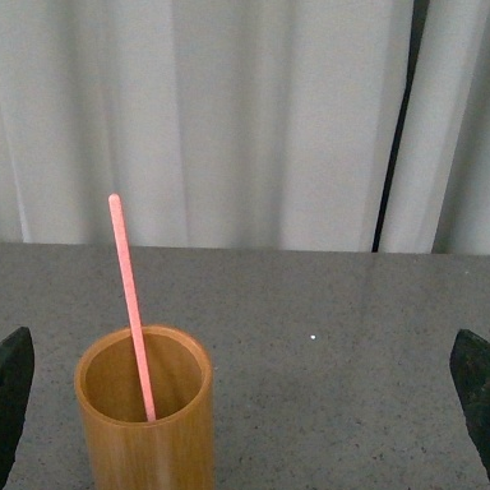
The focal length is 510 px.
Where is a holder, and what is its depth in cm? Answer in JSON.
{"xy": [146, 439], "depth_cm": 26.6}
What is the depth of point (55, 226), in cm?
65.9
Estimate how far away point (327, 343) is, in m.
0.499
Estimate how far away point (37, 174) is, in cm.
61.8
